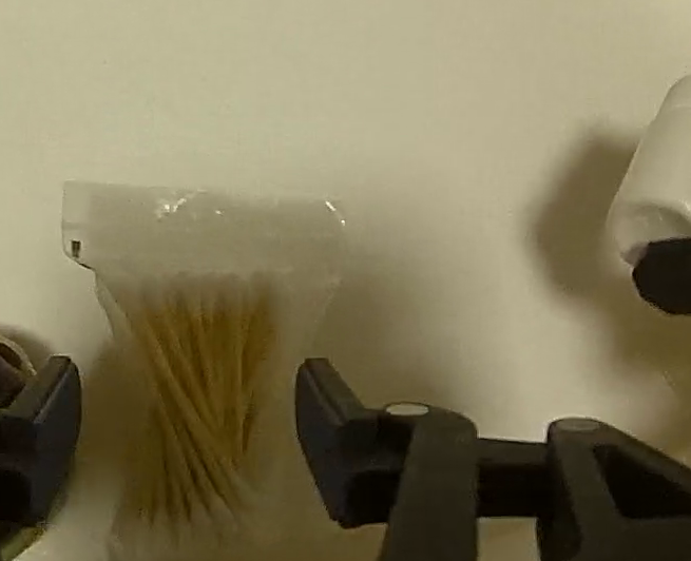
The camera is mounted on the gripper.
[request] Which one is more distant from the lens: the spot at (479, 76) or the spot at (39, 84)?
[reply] The spot at (479, 76).
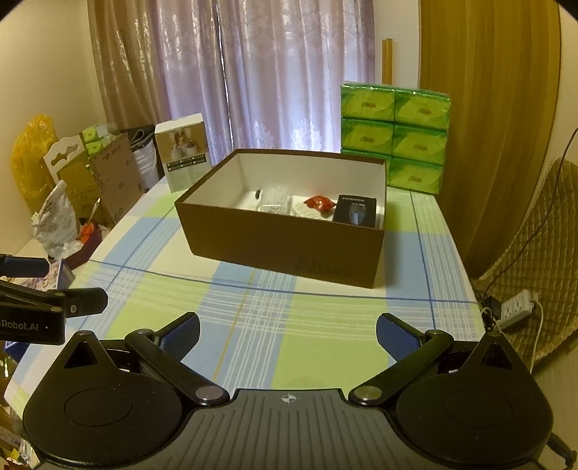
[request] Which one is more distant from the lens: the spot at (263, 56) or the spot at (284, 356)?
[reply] The spot at (263, 56).
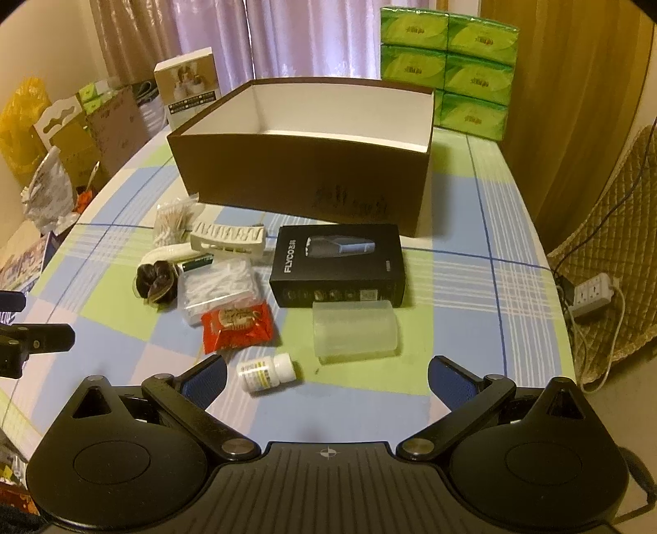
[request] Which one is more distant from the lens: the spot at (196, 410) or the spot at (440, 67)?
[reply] The spot at (440, 67).
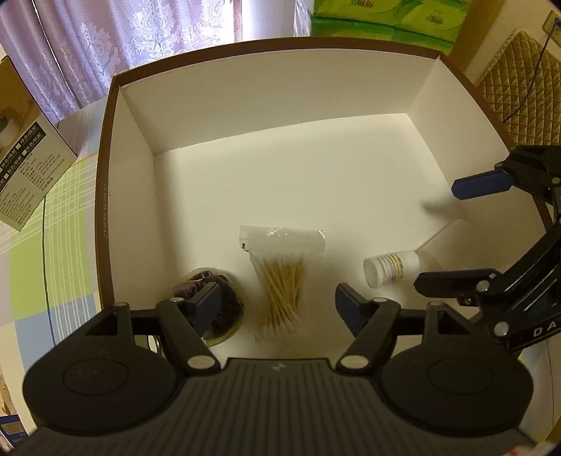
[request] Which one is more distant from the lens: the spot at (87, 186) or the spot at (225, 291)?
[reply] The spot at (87, 186).
